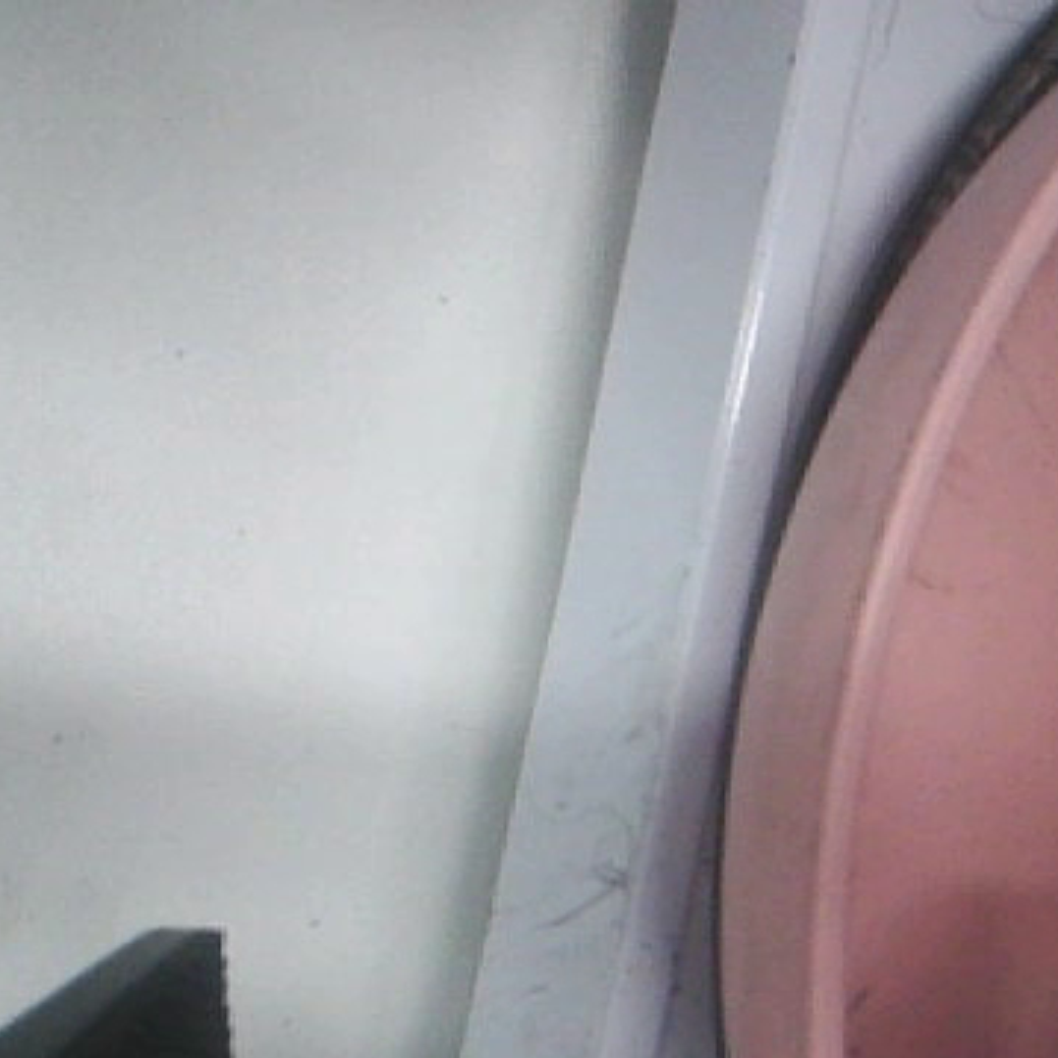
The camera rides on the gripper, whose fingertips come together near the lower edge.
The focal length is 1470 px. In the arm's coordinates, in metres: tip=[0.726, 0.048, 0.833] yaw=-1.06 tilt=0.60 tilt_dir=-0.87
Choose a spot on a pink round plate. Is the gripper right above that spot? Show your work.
Pink round plate: at (982, 906)
Going straight down, the gripper lands at: (727, 1032)
Gap right in the image ≈ 0.050 m
Gap up in the image ≈ -0.009 m (measured in the arm's xy plane; from this camera angle, the point appears above the landing spot)
Image right, in the arm's axes = (cos(yaw), sin(yaw)) = (cos(-1.06), sin(-1.06)) = (0.489, -0.872)
Image up, in the arm's axes = (-sin(yaw), cos(yaw)) = (0.872, 0.489)
Move = gap right × image right + gap up × image up = 0.050 × (0.489, -0.872) + (-0.009) × (0.872, 0.489) = (0.017, -0.048) m
New position = tip + move = (0.726, 0.048) + (0.017, -0.048) = (0.743, 0.000) m
Length of the move = √(0.017² + (-0.048)²) = 0.051 m
Lined up (within 0.02 m)? 0.051 ≥ 0.02, so no
